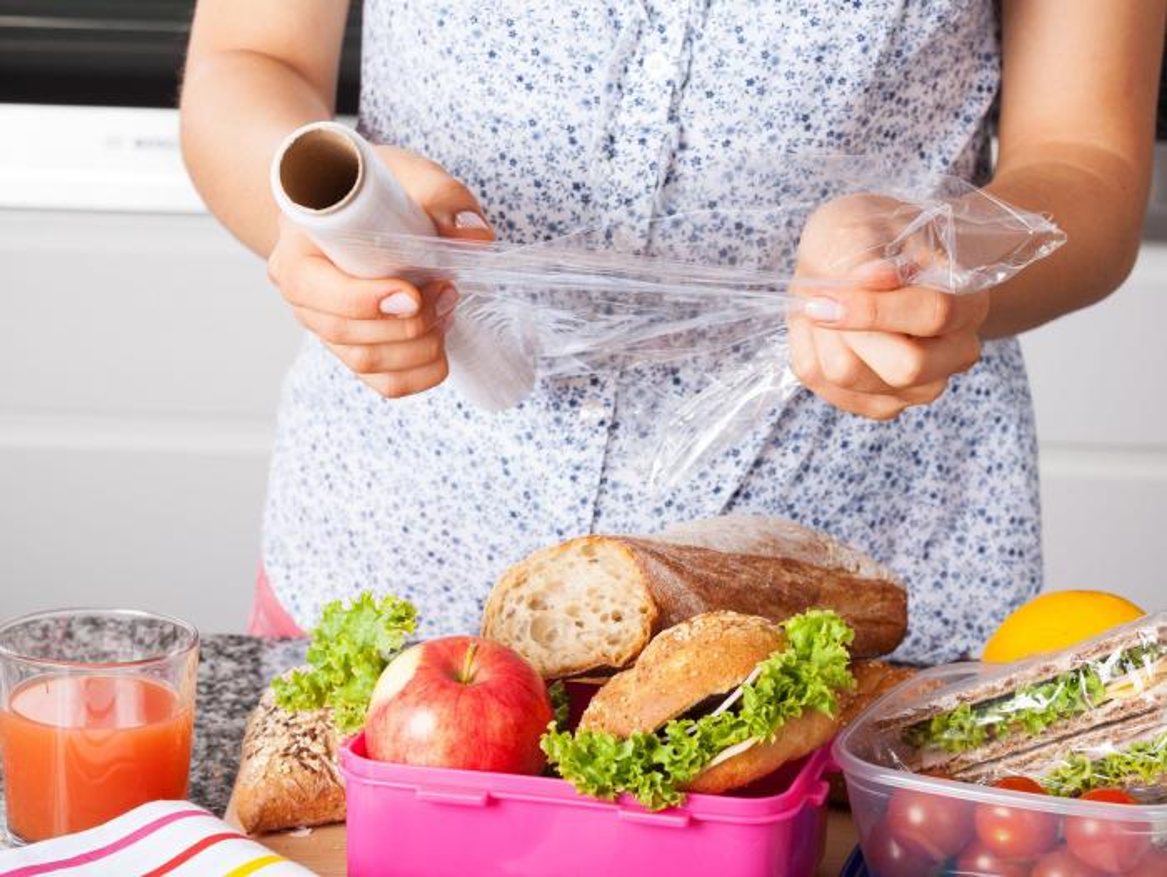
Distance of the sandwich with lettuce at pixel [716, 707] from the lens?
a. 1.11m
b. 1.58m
a
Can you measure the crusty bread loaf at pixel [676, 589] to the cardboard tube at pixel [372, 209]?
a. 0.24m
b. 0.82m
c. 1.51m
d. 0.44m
a
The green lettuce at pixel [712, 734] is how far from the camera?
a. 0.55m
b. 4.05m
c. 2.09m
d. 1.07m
d
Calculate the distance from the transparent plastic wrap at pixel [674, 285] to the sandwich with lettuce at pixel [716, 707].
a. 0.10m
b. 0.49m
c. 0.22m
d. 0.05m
c
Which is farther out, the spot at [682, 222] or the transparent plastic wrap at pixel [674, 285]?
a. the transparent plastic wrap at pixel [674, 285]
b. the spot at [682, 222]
b
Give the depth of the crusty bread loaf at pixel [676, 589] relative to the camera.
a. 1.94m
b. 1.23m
b
